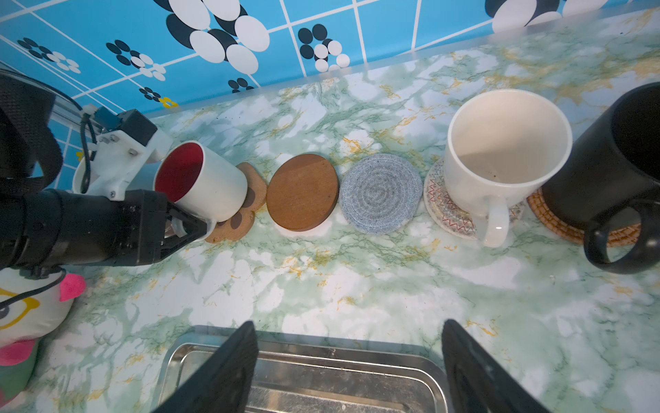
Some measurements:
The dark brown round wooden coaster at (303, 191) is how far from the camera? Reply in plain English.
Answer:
It's roughly 329 mm from the lens.
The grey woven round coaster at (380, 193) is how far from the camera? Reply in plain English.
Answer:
It's roughly 301 mm from the lens.
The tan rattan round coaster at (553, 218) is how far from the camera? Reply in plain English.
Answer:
It's roughly 243 mm from the lens.
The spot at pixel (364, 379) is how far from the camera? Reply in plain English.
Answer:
It's roughly 239 mm from the lens.
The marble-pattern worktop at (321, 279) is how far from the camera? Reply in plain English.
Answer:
It's roughly 289 mm from the lens.
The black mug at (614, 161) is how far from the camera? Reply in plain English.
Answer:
It's roughly 163 mm from the lens.
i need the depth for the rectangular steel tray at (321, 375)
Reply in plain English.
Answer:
That's 250 mm.
